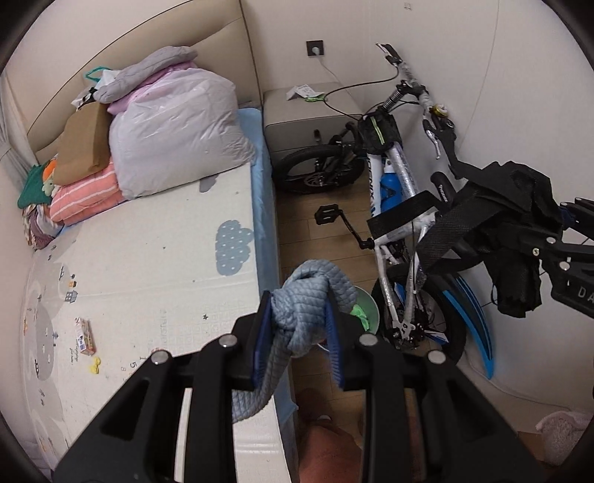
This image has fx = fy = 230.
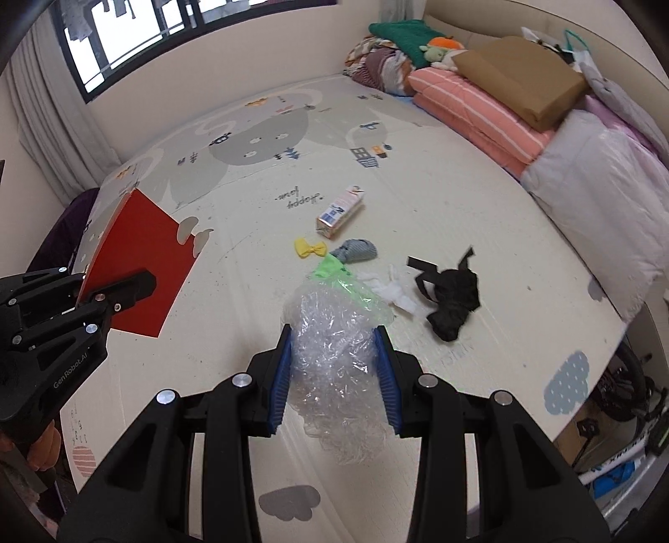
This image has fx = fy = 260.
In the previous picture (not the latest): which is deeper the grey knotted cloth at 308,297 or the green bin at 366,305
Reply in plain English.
That's the green bin.
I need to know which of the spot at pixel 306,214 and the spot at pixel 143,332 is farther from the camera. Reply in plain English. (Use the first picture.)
The spot at pixel 306,214 is further away.
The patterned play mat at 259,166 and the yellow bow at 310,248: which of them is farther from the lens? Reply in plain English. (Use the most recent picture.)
the patterned play mat
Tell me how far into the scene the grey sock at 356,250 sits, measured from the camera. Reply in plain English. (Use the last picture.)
It's roughly 46.9 centimetres from the lens.
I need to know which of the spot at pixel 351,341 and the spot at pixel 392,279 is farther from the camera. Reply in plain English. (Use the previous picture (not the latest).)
The more distant is the spot at pixel 392,279.
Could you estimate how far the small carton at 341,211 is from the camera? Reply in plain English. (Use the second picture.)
49.3 centimetres or so.
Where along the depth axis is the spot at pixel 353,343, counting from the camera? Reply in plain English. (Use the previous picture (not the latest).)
Roughly 7.5 centimetres.
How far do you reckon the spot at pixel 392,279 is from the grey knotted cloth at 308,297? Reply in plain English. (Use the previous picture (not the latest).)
roughly 68.2 centimetres
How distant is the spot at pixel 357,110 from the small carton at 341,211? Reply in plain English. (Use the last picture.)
About 61.4 centimetres apart.
